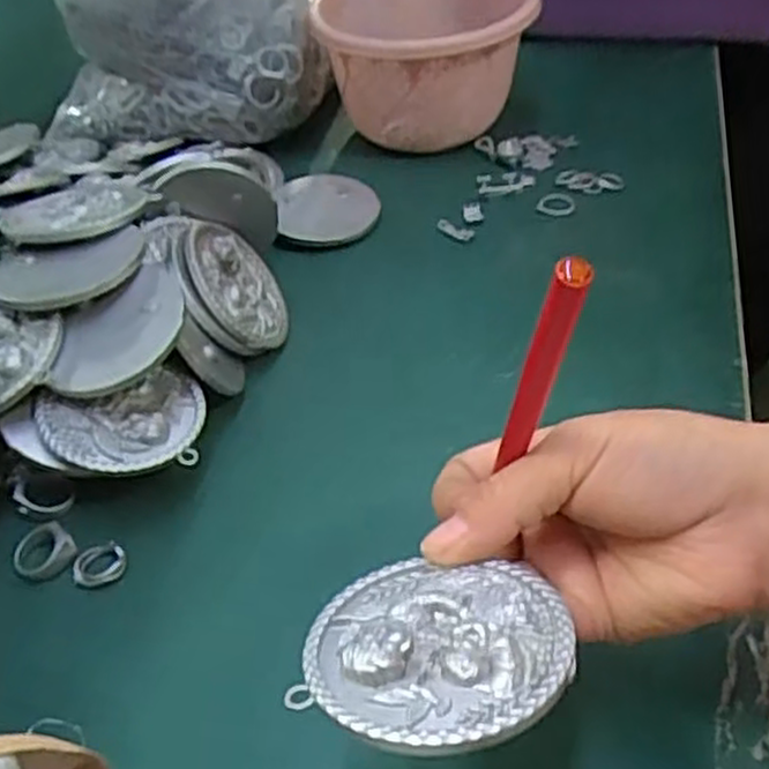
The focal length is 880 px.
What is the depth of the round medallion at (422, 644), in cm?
24.4
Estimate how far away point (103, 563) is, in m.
0.38
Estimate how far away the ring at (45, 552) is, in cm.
38.8
